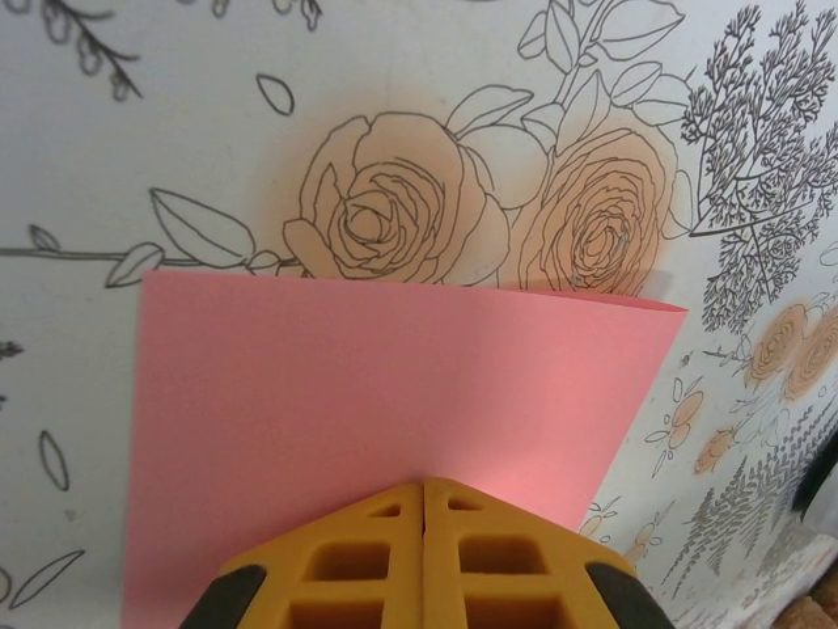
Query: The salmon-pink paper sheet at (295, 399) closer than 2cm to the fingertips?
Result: No.
